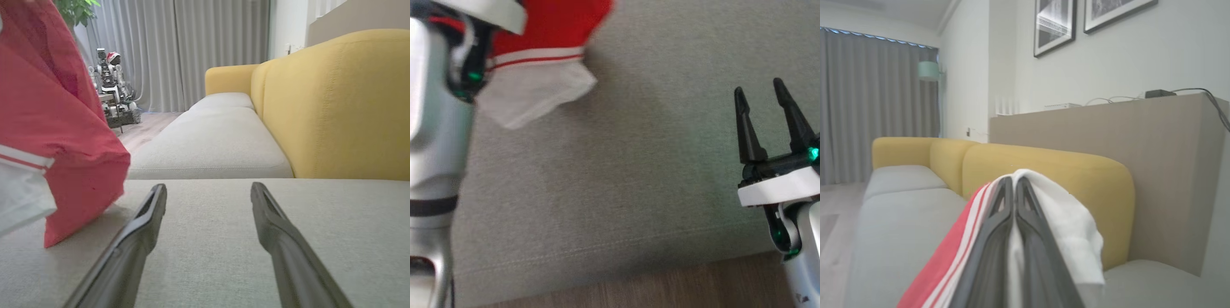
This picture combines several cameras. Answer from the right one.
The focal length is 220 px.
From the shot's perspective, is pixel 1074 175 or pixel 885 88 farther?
pixel 885 88

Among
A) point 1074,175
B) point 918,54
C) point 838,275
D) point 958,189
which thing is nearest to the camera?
point 1074,175

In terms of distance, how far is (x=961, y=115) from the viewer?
2523mm

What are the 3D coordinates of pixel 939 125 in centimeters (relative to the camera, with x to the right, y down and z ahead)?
(-143.9, -47.7, 355.6)

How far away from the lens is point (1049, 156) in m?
0.851

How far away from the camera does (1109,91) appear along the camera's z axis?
122.1cm

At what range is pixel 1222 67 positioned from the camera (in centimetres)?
82.3

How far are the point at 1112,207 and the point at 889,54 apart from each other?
145.32 inches

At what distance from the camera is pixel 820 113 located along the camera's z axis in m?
2.671

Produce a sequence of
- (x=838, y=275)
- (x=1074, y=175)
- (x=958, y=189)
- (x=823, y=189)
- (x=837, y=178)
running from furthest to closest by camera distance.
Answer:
(x=837, y=178) > (x=823, y=189) > (x=958, y=189) > (x=838, y=275) > (x=1074, y=175)

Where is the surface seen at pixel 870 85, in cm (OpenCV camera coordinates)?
(-223.3, -99.4, 297.9)

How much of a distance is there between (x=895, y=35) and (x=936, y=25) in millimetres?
627

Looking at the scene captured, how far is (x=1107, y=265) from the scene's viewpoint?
719mm

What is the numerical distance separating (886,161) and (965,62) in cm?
144.9

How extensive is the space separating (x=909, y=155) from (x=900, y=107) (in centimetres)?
115.9

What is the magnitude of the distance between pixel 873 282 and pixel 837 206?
6.781ft

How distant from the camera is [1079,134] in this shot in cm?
105.5

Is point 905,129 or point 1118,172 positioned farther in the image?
point 905,129

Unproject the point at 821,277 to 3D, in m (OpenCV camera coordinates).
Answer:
(-1.036, 0.631, 0.961)

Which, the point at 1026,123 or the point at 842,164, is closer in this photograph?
the point at 1026,123

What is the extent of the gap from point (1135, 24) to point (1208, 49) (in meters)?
0.373

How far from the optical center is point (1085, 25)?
4.291ft

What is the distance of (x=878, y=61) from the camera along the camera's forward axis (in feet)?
9.900
